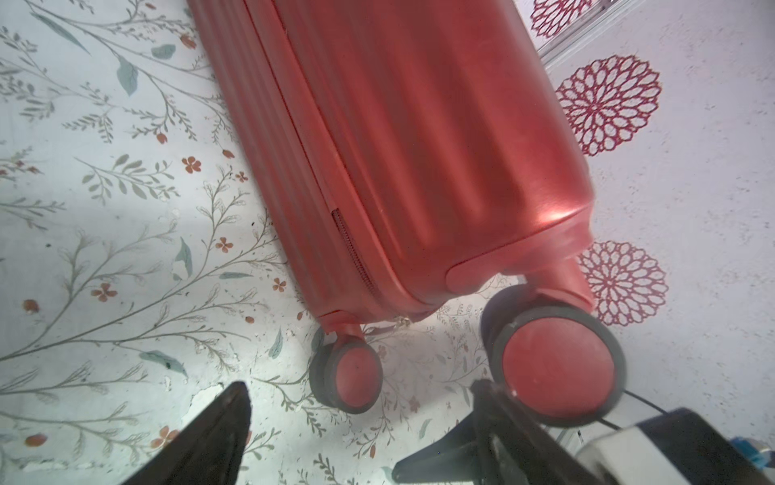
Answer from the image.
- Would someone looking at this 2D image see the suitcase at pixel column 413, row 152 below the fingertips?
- no
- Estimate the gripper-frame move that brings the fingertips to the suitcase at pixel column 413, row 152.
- right 2.4 centimeters, up 6.2 centimeters, forward 8.8 centimeters
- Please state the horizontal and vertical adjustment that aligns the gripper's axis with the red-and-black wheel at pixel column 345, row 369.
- left 1.9 centimeters, down 10.5 centimeters
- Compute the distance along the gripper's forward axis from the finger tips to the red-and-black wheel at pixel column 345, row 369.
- 9.5 centimeters
